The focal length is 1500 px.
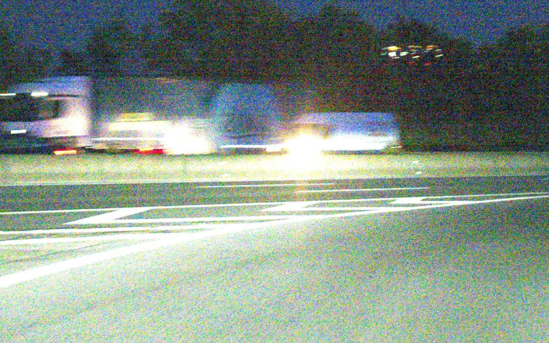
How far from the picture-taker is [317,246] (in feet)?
64.8

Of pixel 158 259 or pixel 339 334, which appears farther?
pixel 158 259

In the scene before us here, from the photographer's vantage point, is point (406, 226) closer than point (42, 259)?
No

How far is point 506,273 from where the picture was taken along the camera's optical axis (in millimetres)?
17372

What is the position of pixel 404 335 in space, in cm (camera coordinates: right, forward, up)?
(102, 1168, -127)

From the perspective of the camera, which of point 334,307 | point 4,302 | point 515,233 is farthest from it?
point 515,233

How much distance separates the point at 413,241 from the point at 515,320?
8489mm

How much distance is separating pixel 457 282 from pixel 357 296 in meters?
2.38

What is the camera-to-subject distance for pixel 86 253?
17.6 metres

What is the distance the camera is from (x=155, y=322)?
39.1 ft

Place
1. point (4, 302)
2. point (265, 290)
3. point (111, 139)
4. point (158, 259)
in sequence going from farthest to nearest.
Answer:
point (111, 139) → point (158, 259) → point (265, 290) → point (4, 302)

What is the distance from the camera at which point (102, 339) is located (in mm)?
10733

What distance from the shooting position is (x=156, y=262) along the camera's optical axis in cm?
1665

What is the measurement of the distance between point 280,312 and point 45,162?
30.3 m

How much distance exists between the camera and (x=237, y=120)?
216 ft

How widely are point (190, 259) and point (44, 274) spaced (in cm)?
270

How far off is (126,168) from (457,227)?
69.2 feet

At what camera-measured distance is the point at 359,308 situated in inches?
527

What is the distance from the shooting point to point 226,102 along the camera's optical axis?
215 ft

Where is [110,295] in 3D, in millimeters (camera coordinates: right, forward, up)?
(-1476, 13573, -1111)

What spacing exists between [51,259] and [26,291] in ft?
10.1

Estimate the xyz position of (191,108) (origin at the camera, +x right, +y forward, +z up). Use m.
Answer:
(-3.55, 63.78, 2.66)

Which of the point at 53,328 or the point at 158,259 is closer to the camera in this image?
the point at 53,328
